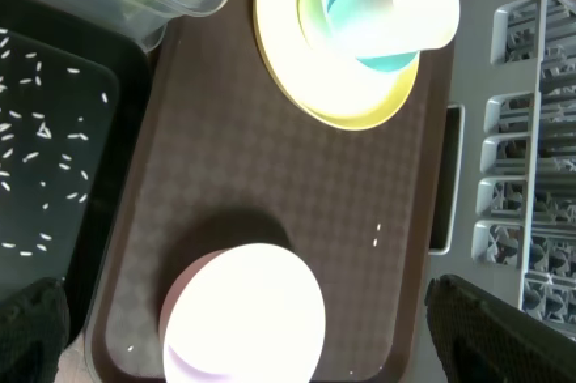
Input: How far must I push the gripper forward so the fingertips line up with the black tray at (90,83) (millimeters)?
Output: Roughly 198 mm ahead of the tips.
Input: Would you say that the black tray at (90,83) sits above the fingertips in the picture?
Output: Yes.
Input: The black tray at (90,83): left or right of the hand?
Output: I'd say left.
